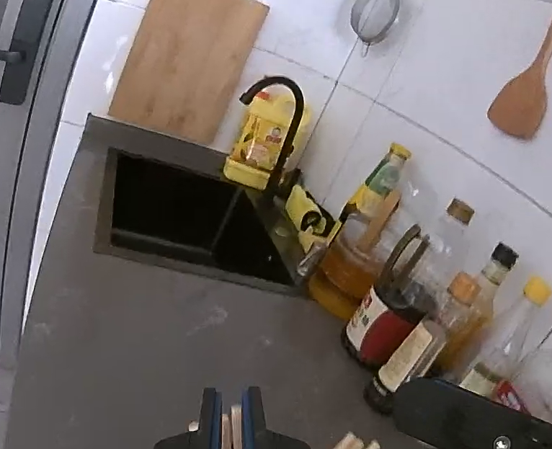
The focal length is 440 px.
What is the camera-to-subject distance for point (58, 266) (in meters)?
0.501

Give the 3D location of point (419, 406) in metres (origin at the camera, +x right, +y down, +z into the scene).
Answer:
(0.047, 0.056, 0.129)

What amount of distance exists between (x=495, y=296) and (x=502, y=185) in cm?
17.0

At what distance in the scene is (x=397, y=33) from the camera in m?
0.896

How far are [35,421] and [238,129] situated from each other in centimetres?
87.0

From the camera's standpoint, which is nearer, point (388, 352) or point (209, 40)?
point (388, 352)

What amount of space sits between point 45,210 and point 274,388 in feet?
2.792

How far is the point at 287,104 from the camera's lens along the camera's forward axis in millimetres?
1023

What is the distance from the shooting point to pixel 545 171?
1.691 feet

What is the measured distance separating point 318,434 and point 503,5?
0.722 meters

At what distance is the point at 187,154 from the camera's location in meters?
1.042

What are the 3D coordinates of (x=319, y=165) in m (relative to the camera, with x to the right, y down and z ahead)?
(0.106, -0.144, 1.071)

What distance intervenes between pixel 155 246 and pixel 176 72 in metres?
0.406

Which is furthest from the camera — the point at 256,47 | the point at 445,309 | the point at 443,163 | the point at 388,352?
the point at 256,47

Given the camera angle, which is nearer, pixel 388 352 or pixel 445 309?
pixel 445 309

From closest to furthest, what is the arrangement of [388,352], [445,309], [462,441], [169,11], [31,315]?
[462,441], [31,315], [445,309], [388,352], [169,11]

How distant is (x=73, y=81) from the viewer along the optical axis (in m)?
0.913

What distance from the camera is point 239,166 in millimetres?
1053

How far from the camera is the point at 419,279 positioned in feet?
1.831

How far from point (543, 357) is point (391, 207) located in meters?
0.299

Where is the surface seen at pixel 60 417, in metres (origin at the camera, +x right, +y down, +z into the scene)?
(-0.183, 0.161, 0.320)

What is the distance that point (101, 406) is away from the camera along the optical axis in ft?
1.158

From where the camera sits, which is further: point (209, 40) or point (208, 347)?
point (209, 40)
